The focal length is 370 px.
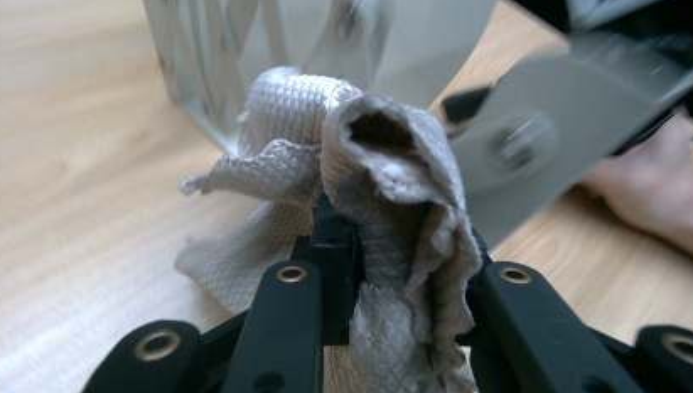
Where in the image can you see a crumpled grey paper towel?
(385, 204)

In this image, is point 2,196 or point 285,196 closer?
point 285,196

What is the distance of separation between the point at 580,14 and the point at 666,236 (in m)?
0.198

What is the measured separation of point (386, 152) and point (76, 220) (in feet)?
0.659

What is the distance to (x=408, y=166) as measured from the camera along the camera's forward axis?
7.6 cm

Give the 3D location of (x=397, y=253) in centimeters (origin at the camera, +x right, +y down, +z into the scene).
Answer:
(1.1, 1.3, 8.2)

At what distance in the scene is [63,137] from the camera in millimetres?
227

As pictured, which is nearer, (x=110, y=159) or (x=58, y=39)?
(x=110, y=159)

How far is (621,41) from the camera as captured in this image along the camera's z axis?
0.186 metres

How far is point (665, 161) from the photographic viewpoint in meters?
0.245

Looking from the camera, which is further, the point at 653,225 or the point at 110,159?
the point at 653,225

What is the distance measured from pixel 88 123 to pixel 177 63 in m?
0.074

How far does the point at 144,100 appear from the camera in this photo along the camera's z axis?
25.7 cm

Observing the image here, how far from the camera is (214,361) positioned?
2.57 inches

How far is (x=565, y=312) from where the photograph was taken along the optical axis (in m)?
0.061

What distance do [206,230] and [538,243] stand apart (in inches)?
8.72

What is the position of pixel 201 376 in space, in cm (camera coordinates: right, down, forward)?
(-2.4, 3.0, 6.0)

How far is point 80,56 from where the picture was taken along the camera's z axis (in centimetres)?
26.8
